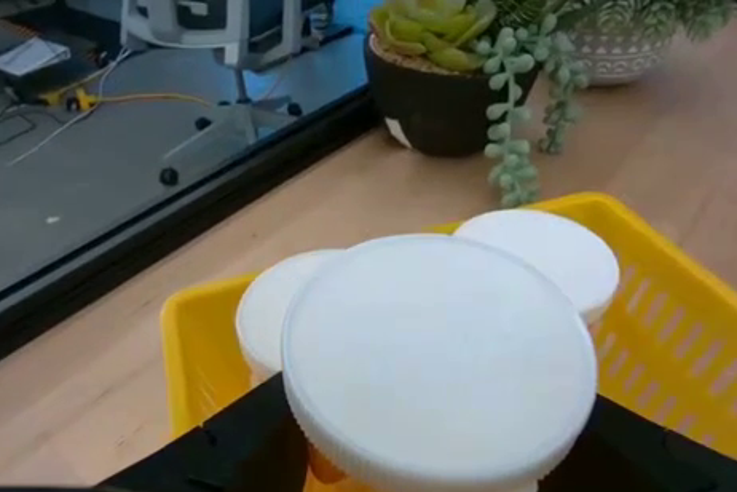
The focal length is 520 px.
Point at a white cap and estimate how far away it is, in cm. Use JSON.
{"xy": [441, 368], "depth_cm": 6.8}
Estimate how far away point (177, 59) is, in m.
2.794
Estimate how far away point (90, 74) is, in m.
2.646
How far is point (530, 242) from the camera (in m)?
0.138
